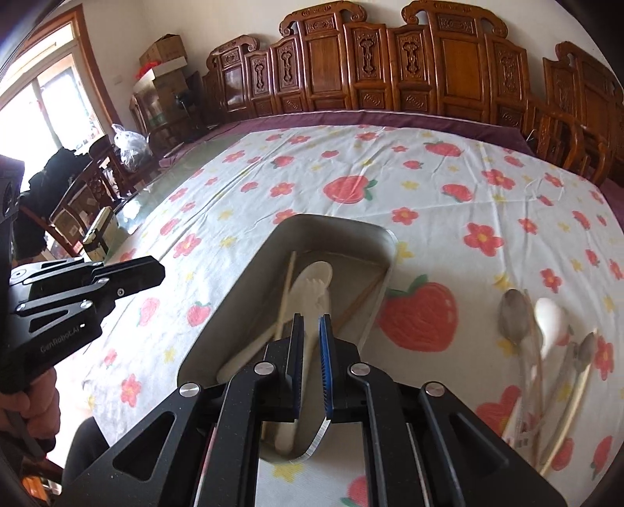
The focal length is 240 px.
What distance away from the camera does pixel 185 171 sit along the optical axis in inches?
24.55

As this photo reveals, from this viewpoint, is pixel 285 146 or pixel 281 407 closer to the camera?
pixel 281 407

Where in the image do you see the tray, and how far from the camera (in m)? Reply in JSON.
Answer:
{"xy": [249, 273], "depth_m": 0.216}

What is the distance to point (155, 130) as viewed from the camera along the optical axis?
3.993 feet

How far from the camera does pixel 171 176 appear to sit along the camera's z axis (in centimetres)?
63.6

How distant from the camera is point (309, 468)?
13.6cm

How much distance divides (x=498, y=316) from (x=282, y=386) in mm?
219

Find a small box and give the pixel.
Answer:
(98, 233)

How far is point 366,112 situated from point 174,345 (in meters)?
1.150

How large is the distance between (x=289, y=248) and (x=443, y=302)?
6.67 inches

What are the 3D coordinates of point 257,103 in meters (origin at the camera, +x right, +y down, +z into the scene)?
(-0.346, -1.038, 1.282)

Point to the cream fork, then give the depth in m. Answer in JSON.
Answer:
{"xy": [312, 288], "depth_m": 0.219}

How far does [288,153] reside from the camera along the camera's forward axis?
495 millimetres

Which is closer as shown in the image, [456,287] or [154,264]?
[154,264]

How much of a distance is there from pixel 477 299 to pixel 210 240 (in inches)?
14.27

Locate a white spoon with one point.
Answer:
(552, 321)

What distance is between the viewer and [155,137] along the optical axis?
4.064 feet

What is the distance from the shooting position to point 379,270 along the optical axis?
0.242m

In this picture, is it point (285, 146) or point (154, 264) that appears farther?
point (285, 146)

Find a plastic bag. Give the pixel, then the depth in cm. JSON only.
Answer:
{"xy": [131, 146], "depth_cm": 124.6}

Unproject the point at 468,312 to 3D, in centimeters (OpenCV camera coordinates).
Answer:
(15.0, 4.7, 19.0)

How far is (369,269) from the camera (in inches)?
9.73
